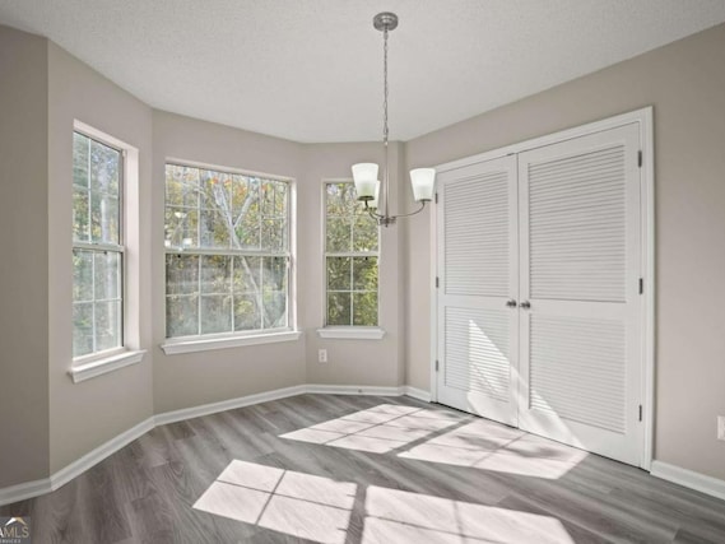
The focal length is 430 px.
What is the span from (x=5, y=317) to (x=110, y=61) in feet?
5.48

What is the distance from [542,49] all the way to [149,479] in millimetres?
3494

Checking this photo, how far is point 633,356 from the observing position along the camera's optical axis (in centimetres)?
275

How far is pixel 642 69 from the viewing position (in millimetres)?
2694

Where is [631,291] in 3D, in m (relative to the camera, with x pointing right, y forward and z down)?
(1.70, 2.76, 0.12)

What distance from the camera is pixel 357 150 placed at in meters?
4.34

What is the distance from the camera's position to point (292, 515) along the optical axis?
2.20 meters

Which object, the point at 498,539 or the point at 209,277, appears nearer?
the point at 498,539

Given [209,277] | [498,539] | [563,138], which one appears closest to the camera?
[498,539]

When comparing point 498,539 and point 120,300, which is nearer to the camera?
point 498,539

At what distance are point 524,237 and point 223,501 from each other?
2.70 m

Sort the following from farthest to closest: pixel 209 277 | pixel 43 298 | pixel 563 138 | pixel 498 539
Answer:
1. pixel 209 277
2. pixel 563 138
3. pixel 43 298
4. pixel 498 539

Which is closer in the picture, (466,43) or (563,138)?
(466,43)

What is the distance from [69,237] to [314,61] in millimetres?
1871

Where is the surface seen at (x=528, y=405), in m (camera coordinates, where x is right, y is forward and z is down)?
(1.27, 3.32, 1.03)

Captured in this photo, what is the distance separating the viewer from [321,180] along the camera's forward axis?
14.4ft

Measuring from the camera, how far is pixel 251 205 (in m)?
4.12

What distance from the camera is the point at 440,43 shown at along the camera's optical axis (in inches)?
99.2

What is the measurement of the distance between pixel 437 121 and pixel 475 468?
278 centimetres

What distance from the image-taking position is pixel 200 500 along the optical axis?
234 cm

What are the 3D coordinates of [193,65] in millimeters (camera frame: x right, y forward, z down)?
(-1092, 2759, -1329)

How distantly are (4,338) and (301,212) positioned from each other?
2.60m

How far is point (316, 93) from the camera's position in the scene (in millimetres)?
3189
